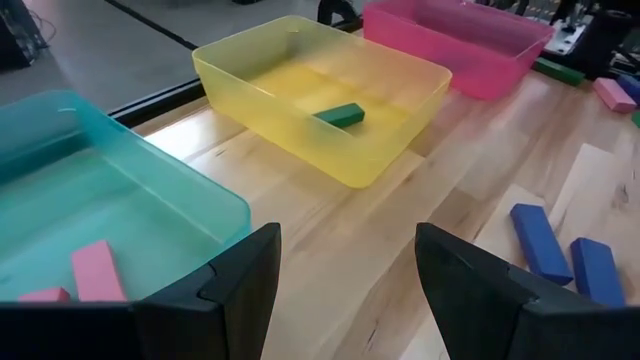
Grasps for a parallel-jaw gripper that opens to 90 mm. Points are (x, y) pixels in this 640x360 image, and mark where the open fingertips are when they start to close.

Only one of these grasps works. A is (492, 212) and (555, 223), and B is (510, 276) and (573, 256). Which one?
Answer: A

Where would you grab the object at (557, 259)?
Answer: [[499, 226], [558, 234]]

